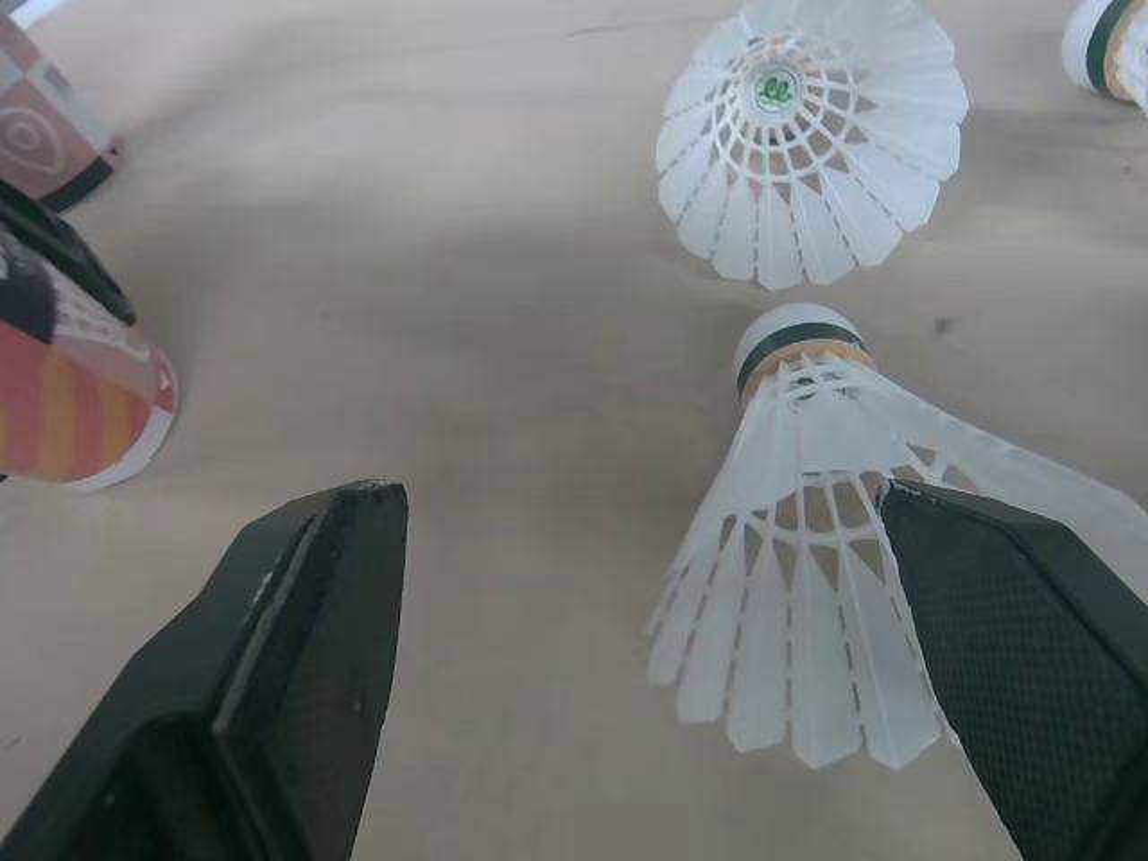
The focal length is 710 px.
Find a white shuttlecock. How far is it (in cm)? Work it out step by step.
Position in the image: (811, 135)
Edge pixels: (657, 145), (958, 145)
Span in the image = 958 − 657 = 301 px
Actual span ≈ 7.6 cm
Distance from the camera = focal length × actual span ÷ span in the image = 710 × 7.6 ÷ 301 = 17.9 cm
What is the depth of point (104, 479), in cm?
20.8
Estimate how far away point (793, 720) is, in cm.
11.2
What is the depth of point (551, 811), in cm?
11.3
